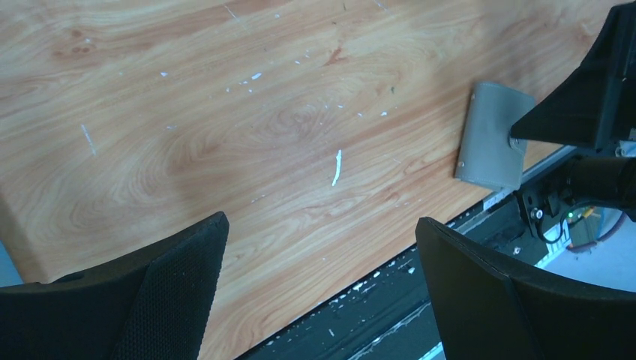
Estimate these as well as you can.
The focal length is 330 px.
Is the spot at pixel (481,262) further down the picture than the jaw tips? yes
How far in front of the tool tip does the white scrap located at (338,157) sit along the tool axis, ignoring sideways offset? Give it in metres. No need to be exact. around 0.13 m
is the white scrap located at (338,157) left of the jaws no
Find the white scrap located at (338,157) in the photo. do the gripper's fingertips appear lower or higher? lower
